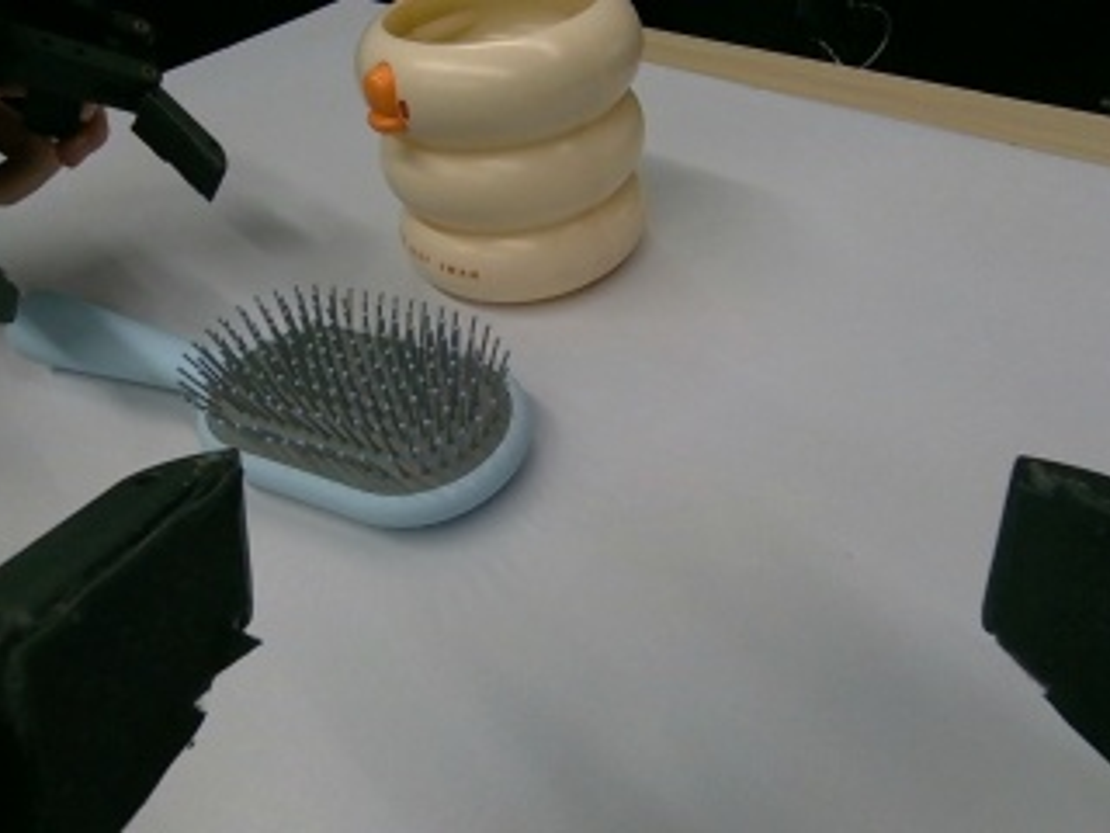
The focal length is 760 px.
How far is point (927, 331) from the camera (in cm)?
26.6
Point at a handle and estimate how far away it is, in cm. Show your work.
Location: (67, 334)
Endpoints: (89, 373), (106, 309)
Size in the image = √((106 − 89)² + (373 − 309)²) = 66 px
Actual size ≈ 2.6 cm
Depth = focal length × actual size ÷ size in the image = 760 × 2.6 ÷ 66 = 29.9 cm
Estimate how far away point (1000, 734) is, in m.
0.168
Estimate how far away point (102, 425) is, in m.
0.284
